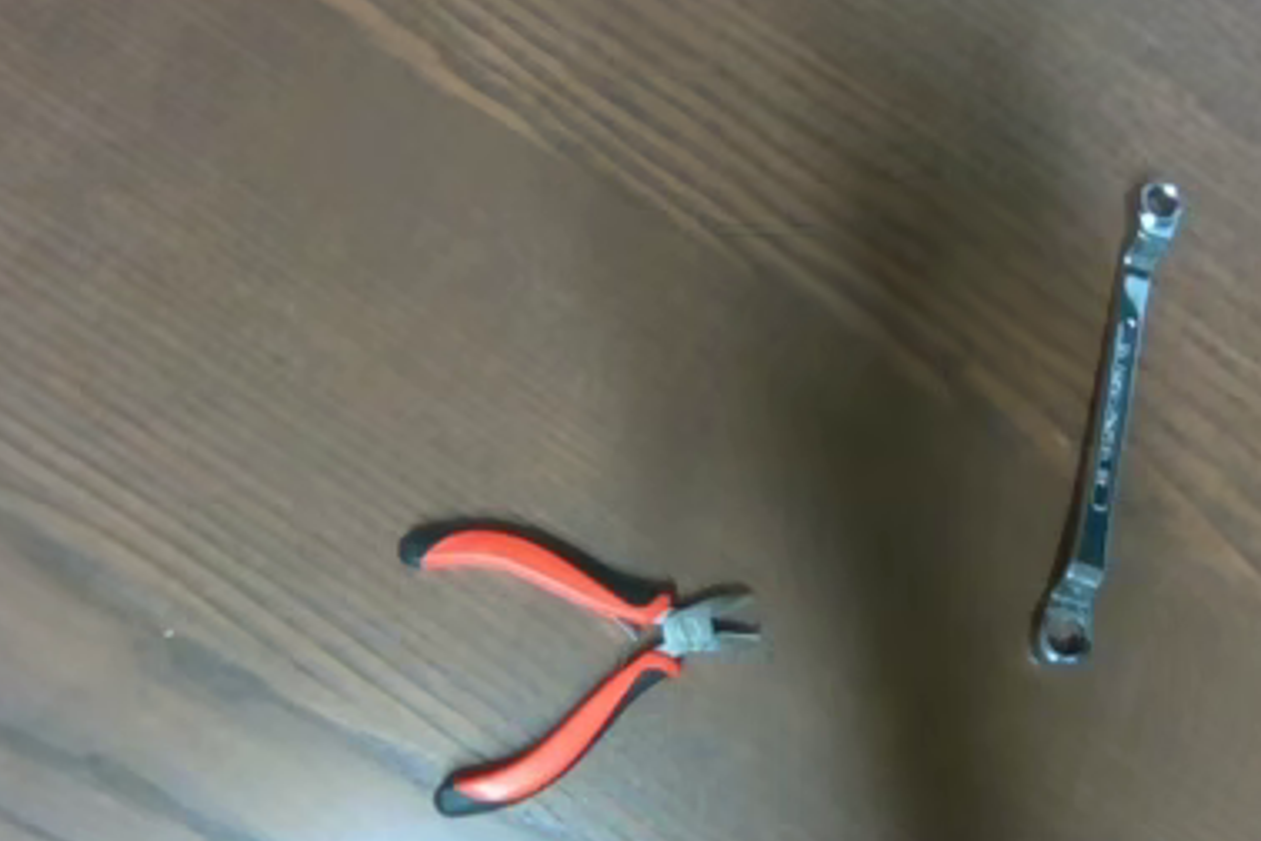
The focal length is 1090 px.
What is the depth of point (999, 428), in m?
0.358
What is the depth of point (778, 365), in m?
0.352
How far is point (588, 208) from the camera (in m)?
0.351
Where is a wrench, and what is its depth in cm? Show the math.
Location: (1079, 575)
Edge pixels: (1057, 664), (1158, 180)
Size in pixels = sqrt((1158 - 1057)^2 + (664 - 180)^2) = 494 px
Physical size: about 17.0 cm
Distance = focal length * physical size / size in pixels = 1090 * 17.0 / 494 = 37.5 cm
